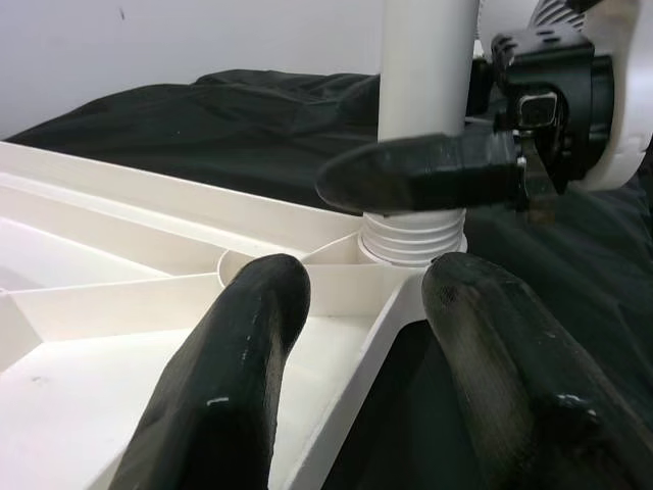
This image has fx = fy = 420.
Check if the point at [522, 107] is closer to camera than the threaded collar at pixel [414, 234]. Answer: Yes
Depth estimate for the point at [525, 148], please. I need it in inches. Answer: Somewhere near 5 in.
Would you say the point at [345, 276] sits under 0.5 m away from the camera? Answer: Yes
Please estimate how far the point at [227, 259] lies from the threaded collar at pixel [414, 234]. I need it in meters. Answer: 0.10 m or so.
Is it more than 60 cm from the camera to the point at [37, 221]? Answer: No
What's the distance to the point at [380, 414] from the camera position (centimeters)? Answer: Close to 17 cm.
